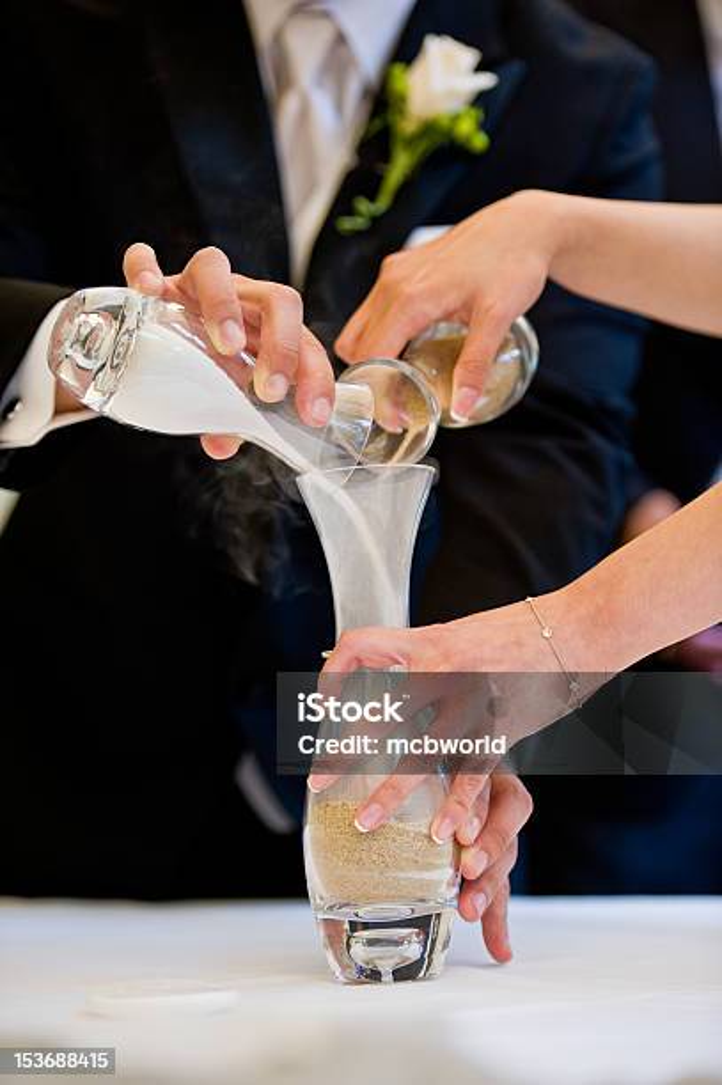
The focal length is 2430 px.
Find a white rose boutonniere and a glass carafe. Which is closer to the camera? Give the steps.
White rose boutonniere: pixel (424, 117), depth: about 150.0 cm
Glass carafe: pixel (401, 855), depth: about 103.9 cm
Compare the depths: 103.9 < 150.0
Closer: glass carafe
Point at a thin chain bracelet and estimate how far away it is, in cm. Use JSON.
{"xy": [557, 656], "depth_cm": 106.9}
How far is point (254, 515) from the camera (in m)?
1.369
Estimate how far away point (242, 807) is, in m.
1.631
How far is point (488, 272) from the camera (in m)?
1.254
